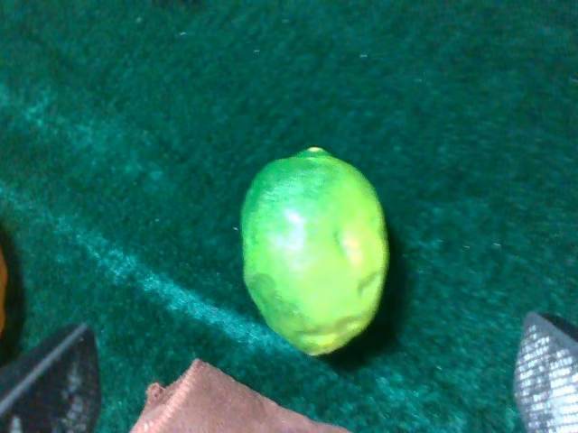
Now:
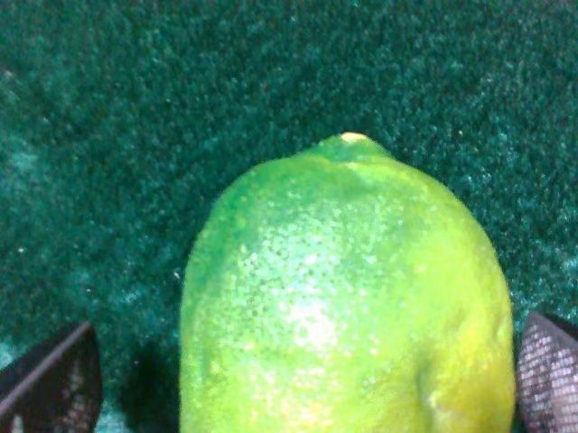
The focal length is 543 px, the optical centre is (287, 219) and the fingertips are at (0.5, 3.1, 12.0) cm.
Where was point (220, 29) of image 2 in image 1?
[250, 103]
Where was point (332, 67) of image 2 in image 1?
[308, 118]
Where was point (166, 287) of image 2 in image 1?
[229, 234]
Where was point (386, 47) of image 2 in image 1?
[335, 106]
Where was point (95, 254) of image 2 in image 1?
[193, 220]
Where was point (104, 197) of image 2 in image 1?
[197, 190]
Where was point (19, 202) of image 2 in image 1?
[154, 196]
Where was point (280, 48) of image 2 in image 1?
[281, 110]
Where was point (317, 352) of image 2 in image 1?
[295, 223]
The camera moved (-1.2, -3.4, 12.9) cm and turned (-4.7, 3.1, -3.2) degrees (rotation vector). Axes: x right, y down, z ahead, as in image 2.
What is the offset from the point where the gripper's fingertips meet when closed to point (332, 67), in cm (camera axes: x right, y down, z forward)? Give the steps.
Same point in image 1: (308, 118)
Lens distortion: small
Without the rotation = (308, 118) rotated by (4.7, -3.1, 3.2) degrees = (286, 72)
Shift in x = 286 − 332 = -46 px
Pixels from centre = 286 − 287 = -1 px
Depth = (focal length × move right − pixels from centre × move ahead) ÷ shift = (543 × (-1.2) − (-1) × 12.9) ÷ (-46) = (-651.6 − (-12.9)) ÷ (-46) = -638.7 ÷ (-46) = 13.9 cm
Right of the camera = (x − centre x) × depth ÷ focal length = (332 − 287) × 13.9 ÷ 543 = 1.2 cm
Down from the camera = (y − centre y) × depth ÷ focal length = (67 − 219) × 13.9 ÷ 543 = -3.9 cm
Offset = (right, down, depth) − fingertips = (1.2, -3.9, 13.9) − (0.5, 3.1, 12.0) = (0.7, -7.0, 1.9) cm
Would the fingertips close on that exact spot? no
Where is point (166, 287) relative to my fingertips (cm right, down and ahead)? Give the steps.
Same point in image 1: (229, 234)
Lens distortion: small
Without the rotation = (229, 234) rotated by (4.7, -3.1, 3.2) degrees = (199, 185)
Shift in y = 185 − 287 = -102 px
Pixels from centre = 185 − 219 = -34 px
Depth = (focal length × move down − pixels from centre × move ahead) ÷ shift = (543 × (-3.4) − (-34) × 12.9) ÷ (-102) = (-1846.2 − (-438.6)) ÷ (-102) = -1407.6 ÷ (-102) = 13.8 cm
Right of the camera = (x − centre x) × depth ÷ focal length = (166 − 287) × 13.8 ÷ 543 = -3.1 cm
Down from the camera = (y − centre y) × depth ÷ focal length = (287 − 219) × 13.8 ÷ 543 = 1.7 cm
Offset = (right, down, depth) − fingertips = (-3.1, 1.7, 13.8) − (0.5, 3.1, 12.0) = (-3.6, -1.4, 1.8) cm
Would the fingertips close on that exact spot? no
